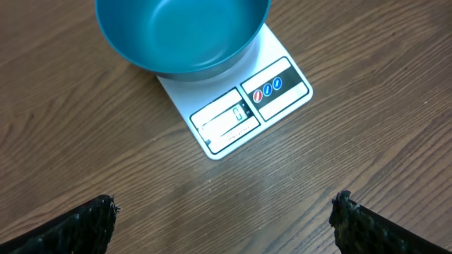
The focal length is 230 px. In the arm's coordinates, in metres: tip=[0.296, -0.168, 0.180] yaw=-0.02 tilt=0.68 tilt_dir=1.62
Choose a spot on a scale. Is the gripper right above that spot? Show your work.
Scale: pixel (233, 104)
Where the gripper would land: (233, 189)
Error right in the image ≈ 0.000 m
Error up in the image ≈ 0.099 m
Image right, in the arm's axes = (cos(yaw), sin(yaw)) = (cos(-0.02), sin(-0.02)) = (1.000, -0.020)
Image up, in the arm's axes = (-sin(yaw), cos(yaw)) = (0.020, 1.000)
Move = error right × image right + error up × image up = 0.000 × (1.000, -0.020) + 0.099 × (0.020, 1.000) = (0.002, 0.099) m
Goal = tip + move = (0.296, -0.168) + (0.002, 0.099) = (0.298, -0.069) m
Length of the move = √(0.002² + 0.099²) = 0.099 m
Lined up (within 0.02 m)? 0.099 ≥ 0.02, so no
